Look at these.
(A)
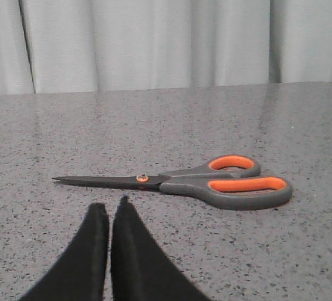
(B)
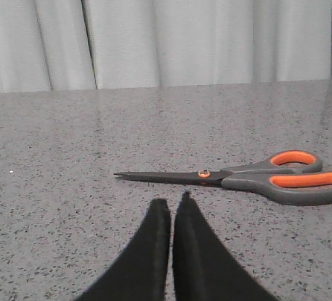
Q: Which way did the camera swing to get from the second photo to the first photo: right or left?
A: Right.
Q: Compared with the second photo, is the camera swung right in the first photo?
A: Yes.
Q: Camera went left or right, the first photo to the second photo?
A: Left.
